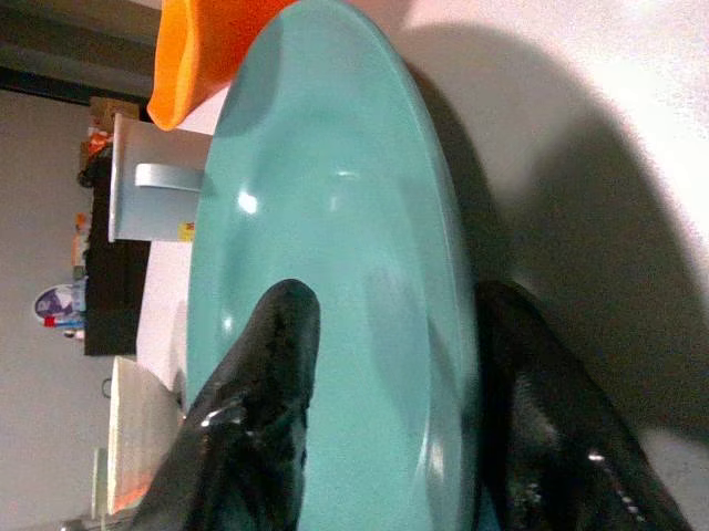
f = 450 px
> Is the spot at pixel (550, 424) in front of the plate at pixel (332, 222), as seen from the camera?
yes
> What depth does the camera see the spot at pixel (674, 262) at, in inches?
About 2.8in from the camera.
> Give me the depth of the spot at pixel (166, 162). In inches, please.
Roughly 10.4in from the viewpoint.
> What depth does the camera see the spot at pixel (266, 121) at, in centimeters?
Looks like 18.4cm.
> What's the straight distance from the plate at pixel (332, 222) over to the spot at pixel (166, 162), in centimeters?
I get 15.7cm.
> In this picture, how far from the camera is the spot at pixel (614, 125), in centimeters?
Roughly 8.0cm from the viewpoint.
